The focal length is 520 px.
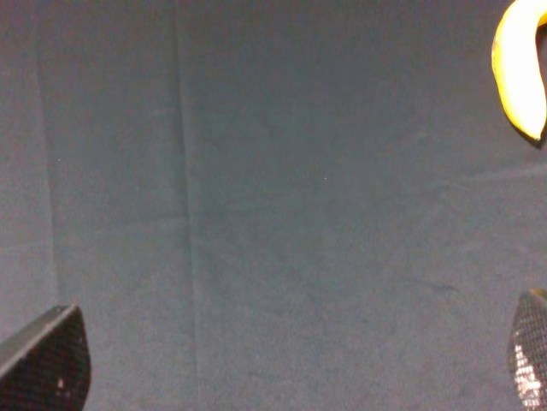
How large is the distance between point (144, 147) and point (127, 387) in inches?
7.49

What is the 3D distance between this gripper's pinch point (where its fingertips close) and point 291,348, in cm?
23.1

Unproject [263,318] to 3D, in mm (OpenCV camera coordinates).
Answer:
(-10, 76, 356)

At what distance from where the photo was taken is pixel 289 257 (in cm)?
38.0

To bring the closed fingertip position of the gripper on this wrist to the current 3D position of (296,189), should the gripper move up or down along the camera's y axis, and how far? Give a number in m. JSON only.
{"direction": "up", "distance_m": 0.045}

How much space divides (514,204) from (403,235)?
93 mm

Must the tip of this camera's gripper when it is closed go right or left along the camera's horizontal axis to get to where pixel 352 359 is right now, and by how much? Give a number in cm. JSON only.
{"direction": "right", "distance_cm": 4.5}

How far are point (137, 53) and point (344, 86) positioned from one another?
19.4cm

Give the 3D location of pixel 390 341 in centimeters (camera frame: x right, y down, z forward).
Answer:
(7.5, 8.9, 34.9)

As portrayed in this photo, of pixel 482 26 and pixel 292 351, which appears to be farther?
pixel 482 26

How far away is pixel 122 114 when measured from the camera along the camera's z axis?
1.466ft

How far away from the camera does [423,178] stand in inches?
16.43

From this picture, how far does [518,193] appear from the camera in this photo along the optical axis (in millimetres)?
411

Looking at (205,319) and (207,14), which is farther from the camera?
(207,14)

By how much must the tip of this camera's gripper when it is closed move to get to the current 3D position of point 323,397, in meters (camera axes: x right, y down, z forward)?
(0.025, 0.089, 0.207)

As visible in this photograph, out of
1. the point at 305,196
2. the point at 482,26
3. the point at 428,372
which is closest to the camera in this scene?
the point at 428,372

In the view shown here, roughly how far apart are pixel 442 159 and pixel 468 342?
15.1cm

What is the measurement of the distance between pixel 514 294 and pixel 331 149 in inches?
6.94

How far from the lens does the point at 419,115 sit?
45.1 cm

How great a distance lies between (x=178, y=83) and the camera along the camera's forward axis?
18.34 inches

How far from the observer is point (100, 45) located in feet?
1.604

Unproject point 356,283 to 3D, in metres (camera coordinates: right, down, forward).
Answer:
(0.056, 0.054, 0.370)

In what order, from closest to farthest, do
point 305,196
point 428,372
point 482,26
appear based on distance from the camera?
point 428,372 → point 305,196 → point 482,26

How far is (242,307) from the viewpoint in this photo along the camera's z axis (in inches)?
14.17

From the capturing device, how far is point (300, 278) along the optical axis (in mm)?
371

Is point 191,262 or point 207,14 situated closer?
point 191,262

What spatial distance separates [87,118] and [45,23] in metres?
0.133
